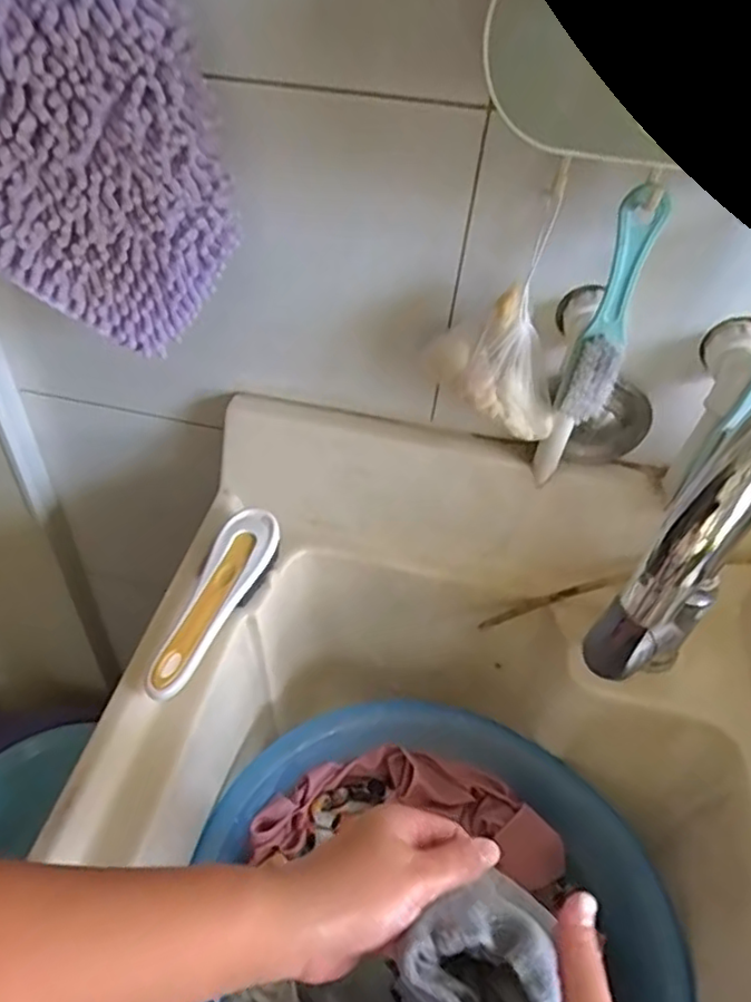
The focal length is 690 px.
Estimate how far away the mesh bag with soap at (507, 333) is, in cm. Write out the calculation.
Edge pixels: (561, 159), (542, 440)
True size parallel to the image plane ≈ 19.4 cm
Size in the image = √((561 − 542)² + (440 − 159)²) = 282 px
Distance = focal length × true size / size in the image = 690 × 19.4 / 282 = 47.5 cm
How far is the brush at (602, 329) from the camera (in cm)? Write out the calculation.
Edge pixels: (651, 177), (551, 477)
True size parallel to the image plane ≈ 22.4 cm
Size in the image = √((651 − 551)² + (477 − 177)²) = 316 px
Distance = focal length × true size / size in the image = 690 × 22.4 / 316 = 48.9 cm
